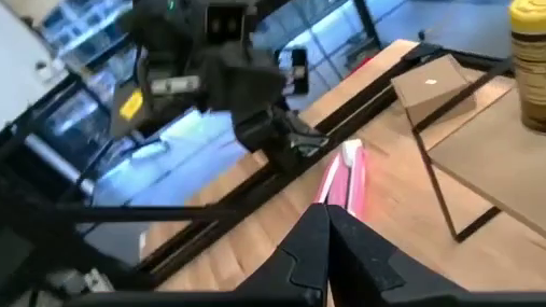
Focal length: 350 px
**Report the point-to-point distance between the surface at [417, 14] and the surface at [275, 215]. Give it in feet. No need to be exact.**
~8 ft

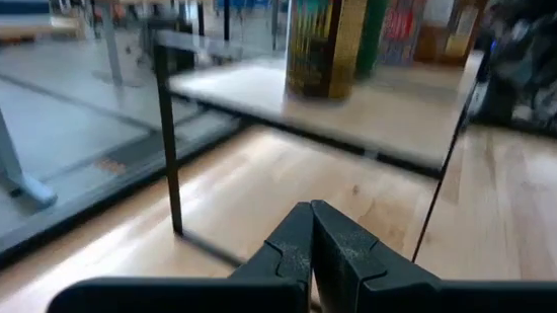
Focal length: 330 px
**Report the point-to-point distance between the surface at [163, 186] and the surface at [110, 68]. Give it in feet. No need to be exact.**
~12 ft

